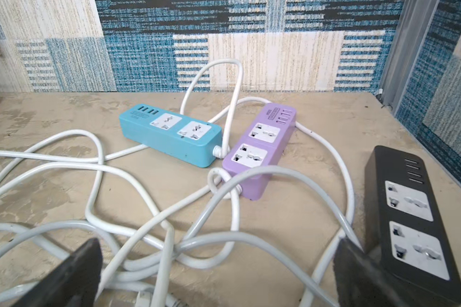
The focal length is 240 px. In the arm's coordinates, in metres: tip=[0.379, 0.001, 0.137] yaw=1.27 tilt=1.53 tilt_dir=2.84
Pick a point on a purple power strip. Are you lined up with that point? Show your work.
Purple power strip: at (262, 145)
Spot straight below the gripper: below the picture
Gap right in the picture: about 0.047 m
Gap up in the picture: about 0.188 m
Picture right, in the arm's axes = (cos(yaw), sin(yaw)) = (cos(1.27), sin(1.27)) = (0.296, 0.955)
Picture up, in the arm's axes = (-sin(yaw), cos(yaw)) = (-0.955, 0.296)
Move = gap right * picture right + gap up * picture up = 0.047 * (0.296, 0.955) + 0.188 * (-0.955, 0.296) = (-0.166, 0.101) m
Goal = tip + move = (0.379, 0.001) + (-0.166, 0.101) = (0.213, 0.102) m
Distance to move = sqrt((-0.166)^2 + 0.101^2) = 0.194 m
Lined up (within 0.02 m)? 0.194 >= 0.02, so no
